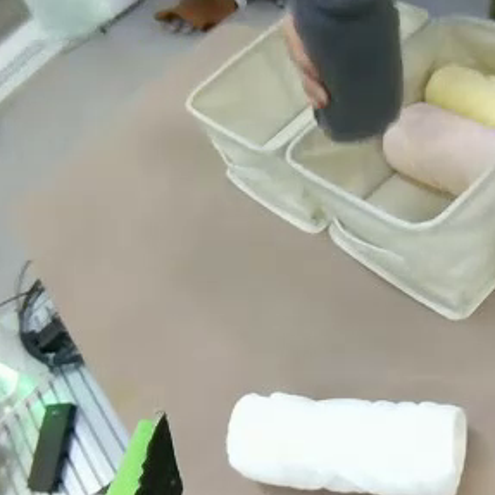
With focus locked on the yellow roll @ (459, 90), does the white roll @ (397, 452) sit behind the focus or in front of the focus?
in front of the focus
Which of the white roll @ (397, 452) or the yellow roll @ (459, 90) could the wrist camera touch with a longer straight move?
the yellow roll
